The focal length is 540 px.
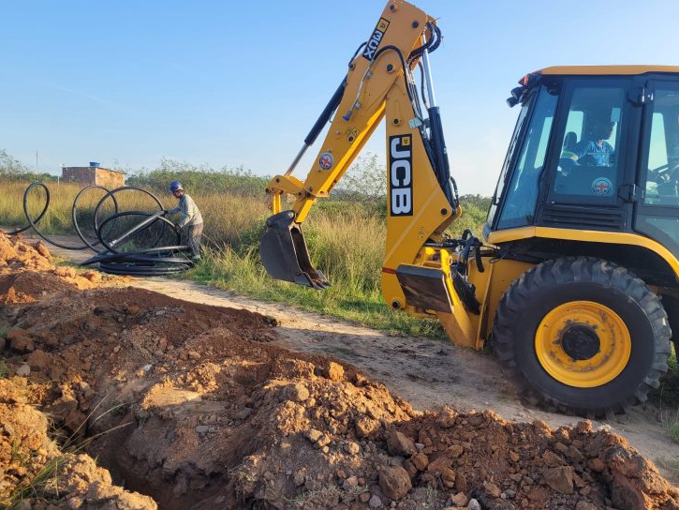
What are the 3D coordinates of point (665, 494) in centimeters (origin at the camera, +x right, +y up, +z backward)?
(148, -109, -253)

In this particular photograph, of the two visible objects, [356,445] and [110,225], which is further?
[110,225]

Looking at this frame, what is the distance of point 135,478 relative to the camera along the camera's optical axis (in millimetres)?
3404

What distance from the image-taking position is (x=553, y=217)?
452cm

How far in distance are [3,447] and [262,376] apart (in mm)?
1796

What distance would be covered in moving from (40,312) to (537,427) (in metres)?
4.65

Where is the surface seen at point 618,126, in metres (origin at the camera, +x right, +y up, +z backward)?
(2.25, 1.04, -4.43)

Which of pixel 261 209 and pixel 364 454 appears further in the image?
pixel 261 209

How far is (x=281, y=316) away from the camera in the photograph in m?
7.18

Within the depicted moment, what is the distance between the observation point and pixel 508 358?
4429 mm

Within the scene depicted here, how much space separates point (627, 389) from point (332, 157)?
325cm

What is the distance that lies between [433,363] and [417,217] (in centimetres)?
166

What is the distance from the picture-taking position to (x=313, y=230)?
34.0 ft

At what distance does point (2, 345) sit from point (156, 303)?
1.68 metres

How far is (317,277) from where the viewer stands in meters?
5.85

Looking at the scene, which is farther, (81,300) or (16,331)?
(81,300)

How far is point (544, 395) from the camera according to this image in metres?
4.37

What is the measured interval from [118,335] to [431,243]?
2.92 metres

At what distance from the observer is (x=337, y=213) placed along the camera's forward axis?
13266 mm

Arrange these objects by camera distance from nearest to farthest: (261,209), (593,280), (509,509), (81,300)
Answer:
(509,509) < (593,280) < (81,300) < (261,209)

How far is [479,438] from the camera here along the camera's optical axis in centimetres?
293

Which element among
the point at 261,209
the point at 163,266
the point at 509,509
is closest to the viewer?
the point at 509,509

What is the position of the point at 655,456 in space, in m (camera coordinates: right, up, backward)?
(2.15, -1.37, -3.77)
